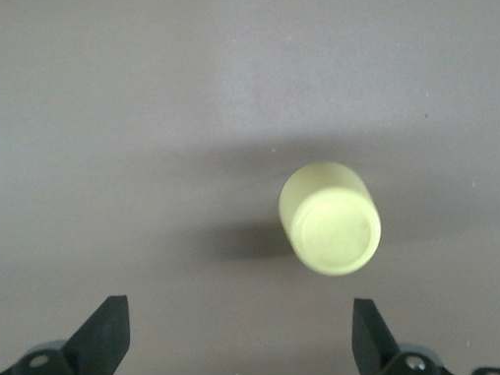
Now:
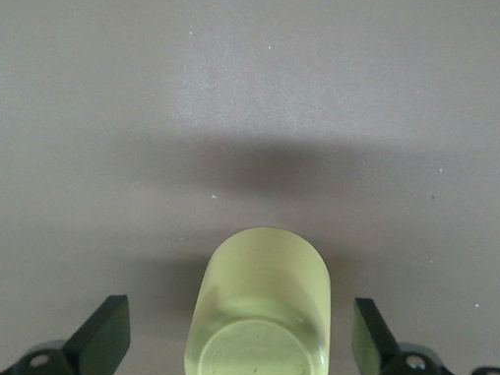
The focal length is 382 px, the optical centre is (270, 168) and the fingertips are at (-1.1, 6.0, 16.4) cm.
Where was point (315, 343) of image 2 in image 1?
[369, 206]
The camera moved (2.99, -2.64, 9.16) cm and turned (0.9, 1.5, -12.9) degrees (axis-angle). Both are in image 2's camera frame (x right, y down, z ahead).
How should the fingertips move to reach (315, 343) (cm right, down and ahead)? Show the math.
Match in image 1: (369, 206)
Lens distortion: small
Without the rotation = (369, 206) rotated by (-0.9, -1.5, 12.9) degrees = (347, 232)
Shift in y = 232 − 343 = -111 px
Pixels from centre = 232 − 168 = 64 px
Depth = (focal length × move down − pixels from centre × move ahead) ÷ shift = (382 × (-2.64) − 64 × 9.16) ÷ (-111) = (-1008.48 − 586.24) ÷ (-111) = -1594.72 ÷ (-111) = 14.4 cm
Right of the camera = (x − centre x) × depth ÷ focal length = (315 − 270) × 14.4 ÷ 382 = 1.7 cm
Down from the camera = (y − centre y) × depth ÷ focal length = (343 − 168) × 14.4 ÷ 382 = 6.6 cm
From the fingertips = (right, down, depth) − fingertips = (1.7, 6.6, 14.4) − (-1.1, 6.0, 16.4) = (2.8, 0.6, -2.0) cm
Would closing now pinch that exact spot? maybe
